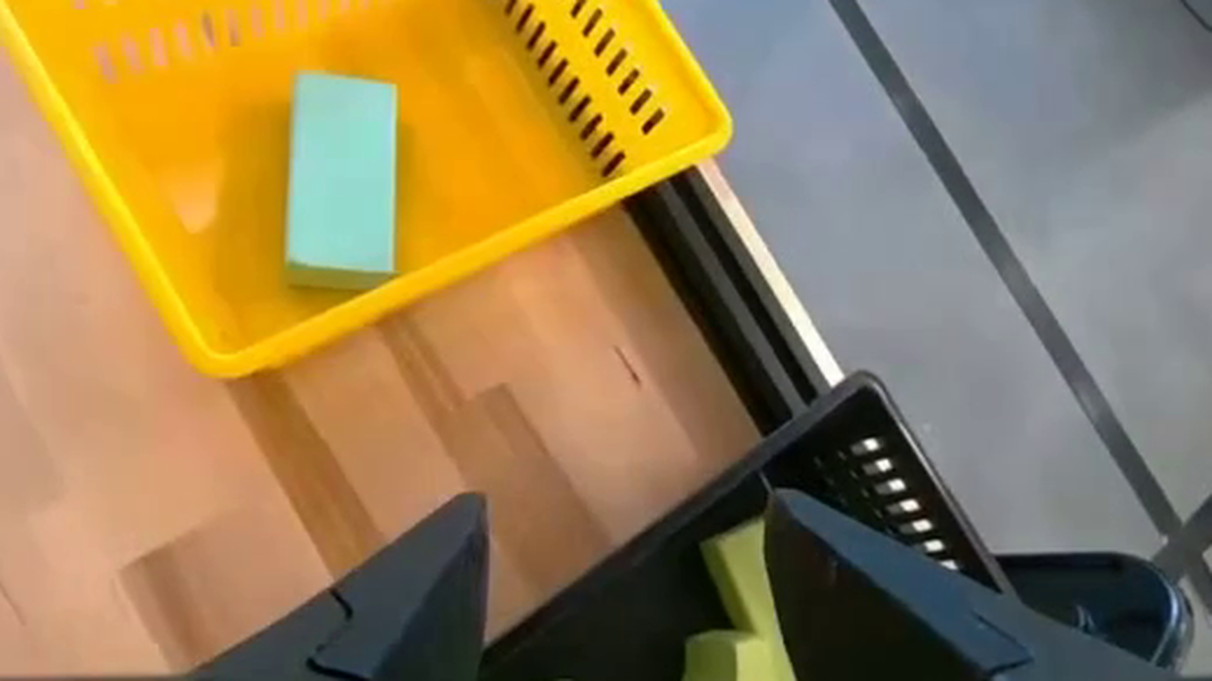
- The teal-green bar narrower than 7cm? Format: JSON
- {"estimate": true}
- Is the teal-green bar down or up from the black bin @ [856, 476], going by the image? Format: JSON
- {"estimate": "up"}
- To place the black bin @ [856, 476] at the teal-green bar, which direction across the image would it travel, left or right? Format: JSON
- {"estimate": "left"}
